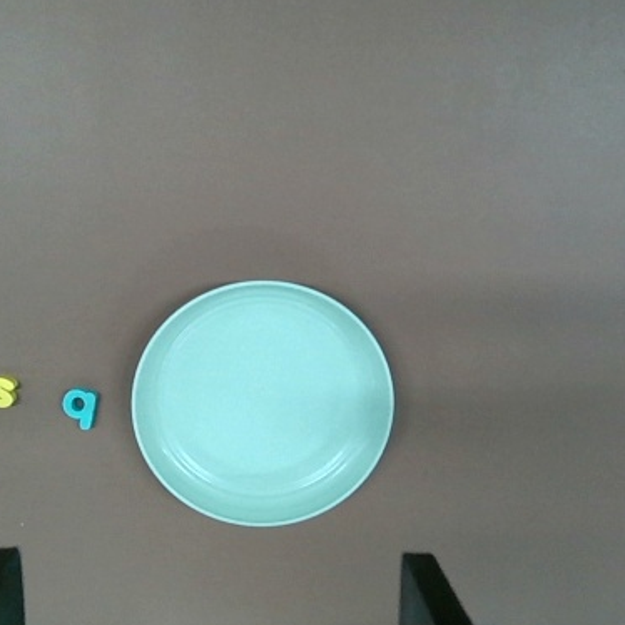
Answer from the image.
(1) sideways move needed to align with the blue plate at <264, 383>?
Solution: 18 mm right.
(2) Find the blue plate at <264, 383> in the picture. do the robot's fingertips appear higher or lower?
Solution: Lower.
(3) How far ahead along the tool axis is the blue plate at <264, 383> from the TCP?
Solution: 344 mm.
